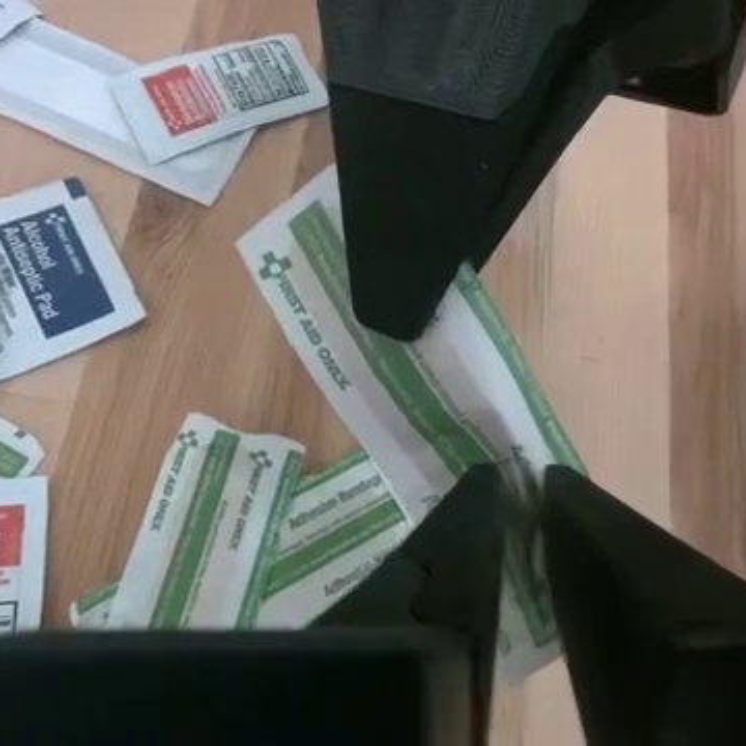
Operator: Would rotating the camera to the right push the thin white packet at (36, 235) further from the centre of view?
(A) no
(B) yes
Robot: (B) yes
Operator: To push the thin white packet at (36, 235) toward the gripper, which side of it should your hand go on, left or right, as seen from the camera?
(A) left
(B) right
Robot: (A) left
